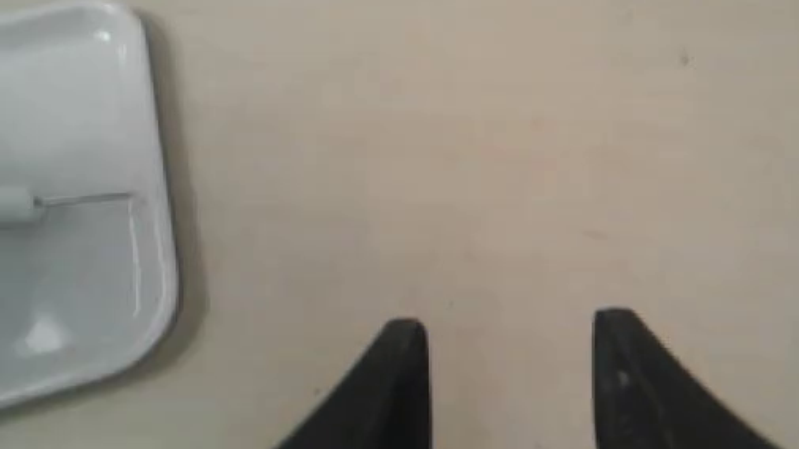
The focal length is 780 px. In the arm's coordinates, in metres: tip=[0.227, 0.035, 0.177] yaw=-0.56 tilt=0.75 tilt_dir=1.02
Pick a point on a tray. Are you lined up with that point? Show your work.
Tray: pixel (79, 133)
Spot straight below the gripper: (499, 444)
Error right in the image ≈ -0.188 m
Error up in the image ≈ 0.131 m
Image right, in the arm's axes = (cos(yaw), sin(yaw)) = (cos(-0.56), sin(-0.56)) = (0.847, -0.531)
Image up, in the arm's axes = (-sin(yaw), cos(yaw)) = (0.531, 0.847)
Move = error right × image right + error up × image up = -0.188 × (0.847, -0.531) + 0.131 × (0.531, 0.847) = (-0.090, 0.211) m
Goal = tip + move = (0.227, 0.035) + (-0.090, 0.211) = (0.137, 0.246) m
Length of the move = √((-0.090)² + 0.211²) = 0.229 m
Lined up (within 0.02 m)? 0.229 ≥ 0.02, so no
